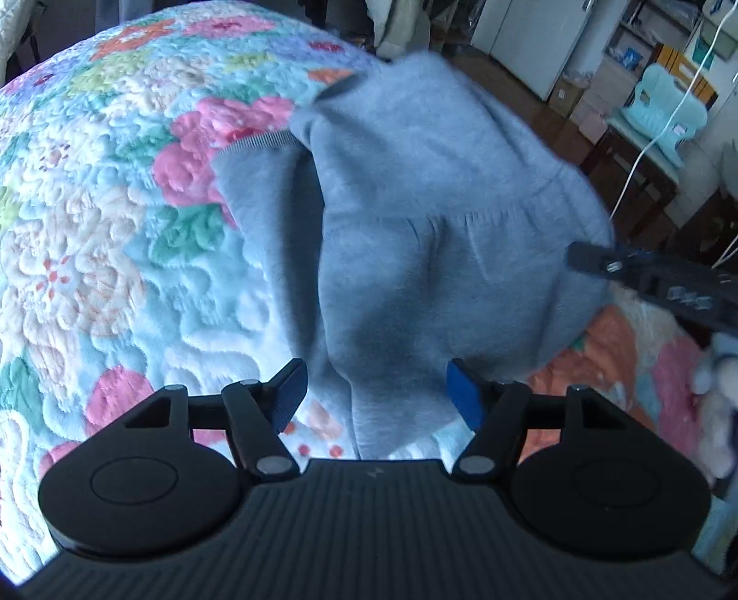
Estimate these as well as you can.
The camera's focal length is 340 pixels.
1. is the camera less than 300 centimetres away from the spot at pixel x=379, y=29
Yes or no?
Yes.
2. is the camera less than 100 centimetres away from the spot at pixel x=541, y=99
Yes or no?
No.
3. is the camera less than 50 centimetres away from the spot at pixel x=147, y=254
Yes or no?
Yes.
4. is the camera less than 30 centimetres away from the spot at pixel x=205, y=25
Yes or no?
No.
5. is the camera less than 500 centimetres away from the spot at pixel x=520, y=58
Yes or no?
Yes.
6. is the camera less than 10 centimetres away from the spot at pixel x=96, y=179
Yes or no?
No.
